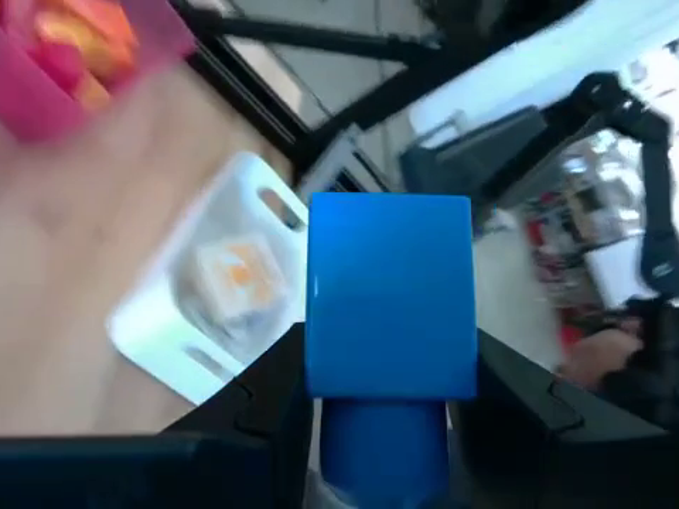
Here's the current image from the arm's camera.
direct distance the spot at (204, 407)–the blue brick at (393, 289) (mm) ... 37
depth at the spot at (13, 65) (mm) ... 282
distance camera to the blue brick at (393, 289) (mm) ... 83
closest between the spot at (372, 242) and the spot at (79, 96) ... spot at (372, 242)
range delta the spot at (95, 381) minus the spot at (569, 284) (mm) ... -4227
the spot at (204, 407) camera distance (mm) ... 66
